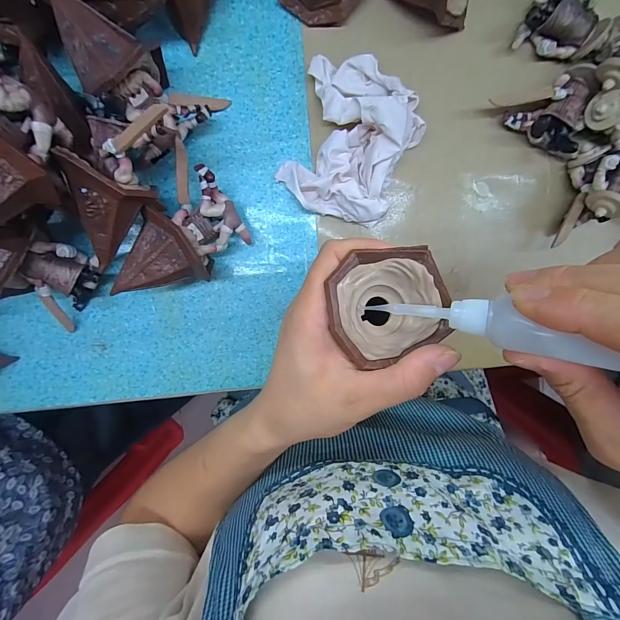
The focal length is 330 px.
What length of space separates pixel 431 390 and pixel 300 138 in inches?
11.18

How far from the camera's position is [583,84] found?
0.250 m

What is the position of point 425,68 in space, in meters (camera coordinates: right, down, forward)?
(0.092, -0.193, 0.265)

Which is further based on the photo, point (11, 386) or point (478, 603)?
point (11, 386)

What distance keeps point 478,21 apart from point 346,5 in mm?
105

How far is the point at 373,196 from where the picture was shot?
0.262 m

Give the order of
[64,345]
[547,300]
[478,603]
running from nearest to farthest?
[547,300] < [478,603] < [64,345]

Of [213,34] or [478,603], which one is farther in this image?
[213,34]

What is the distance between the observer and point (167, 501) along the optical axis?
25.4 cm

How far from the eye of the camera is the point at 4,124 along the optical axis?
174mm

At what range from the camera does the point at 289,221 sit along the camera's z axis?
0.281 metres

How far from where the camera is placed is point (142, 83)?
0.746 feet

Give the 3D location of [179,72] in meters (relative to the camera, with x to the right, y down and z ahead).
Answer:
(-0.102, -0.186, 0.260)

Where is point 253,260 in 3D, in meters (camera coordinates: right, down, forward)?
(-0.049, -0.042, 0.286)

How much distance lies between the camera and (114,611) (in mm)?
185

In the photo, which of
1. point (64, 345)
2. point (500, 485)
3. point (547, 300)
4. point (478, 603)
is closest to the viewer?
point (547, 300)

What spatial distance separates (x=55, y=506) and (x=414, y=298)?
0.588m

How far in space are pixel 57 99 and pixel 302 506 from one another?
29.2 centimetres

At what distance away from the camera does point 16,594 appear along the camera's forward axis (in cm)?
40.2

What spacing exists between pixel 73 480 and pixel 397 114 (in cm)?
66.1

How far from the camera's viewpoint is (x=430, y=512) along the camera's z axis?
0.178m

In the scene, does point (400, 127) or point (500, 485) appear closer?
point (500, 485)

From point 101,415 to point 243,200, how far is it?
1.795 feet
